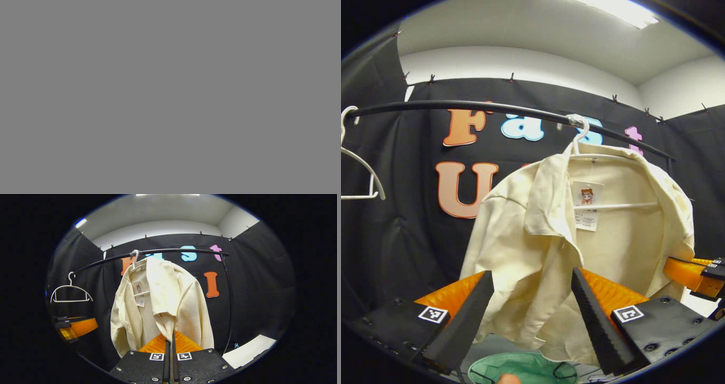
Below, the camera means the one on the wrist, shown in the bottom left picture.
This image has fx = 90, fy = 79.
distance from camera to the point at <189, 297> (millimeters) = 162
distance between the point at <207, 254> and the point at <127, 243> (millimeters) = 1181
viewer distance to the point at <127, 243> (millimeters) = 987
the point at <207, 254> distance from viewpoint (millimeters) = 898
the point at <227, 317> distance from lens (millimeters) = 810
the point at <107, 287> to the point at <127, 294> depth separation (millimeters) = 651
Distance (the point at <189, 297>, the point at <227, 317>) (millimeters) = 1013
